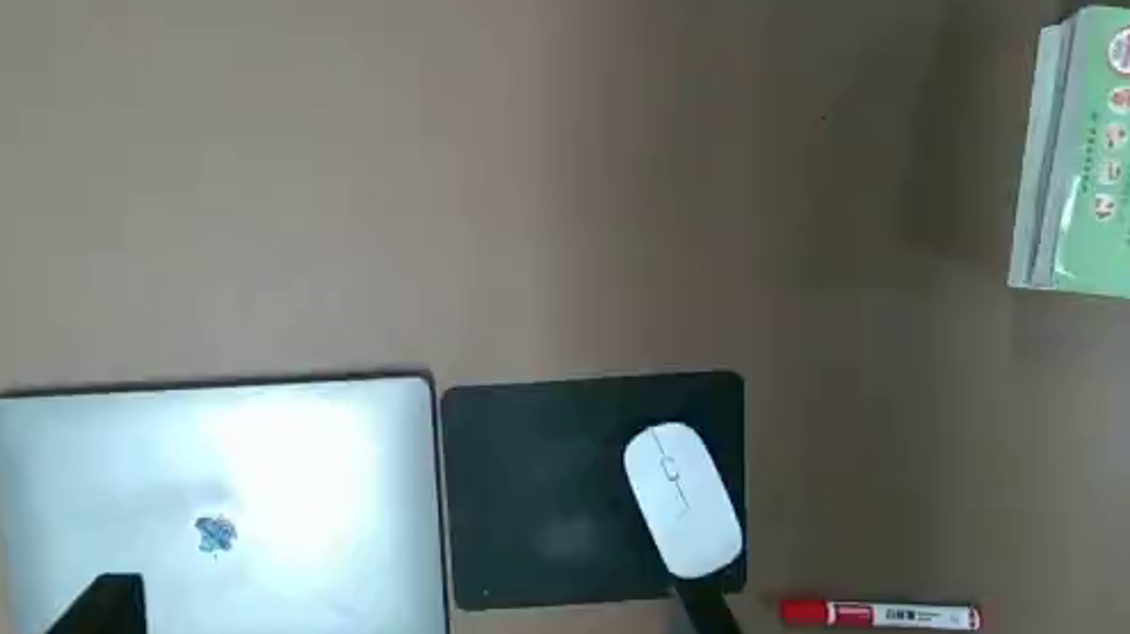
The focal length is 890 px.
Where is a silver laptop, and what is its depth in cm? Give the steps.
Pixel: (270, 507)
Opposite edges: (6, 542), (439, 521)
Size in the image = sqrt((439 - 6)**2 + (542 - 521)**2) = 434 px
Real size ~ 30.3 cm
Distance from the camera = focal length * real size / size in the image = 890 * 30.3 / 434 = 62.1 cm
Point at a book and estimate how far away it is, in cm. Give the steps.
Pixel: (1103, 169)
Opposite edges: (1098, 7), (1098, 293)
Size in the image = 293 - 7 = 286 px
Real size ~ 17.6 cm
Distance from the camera = focal length * real size / size in the image = 890 * 17.6 / 286 = 54.8 cm
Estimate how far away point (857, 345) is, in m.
0.605
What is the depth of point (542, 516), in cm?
61.9
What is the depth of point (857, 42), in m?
0.577
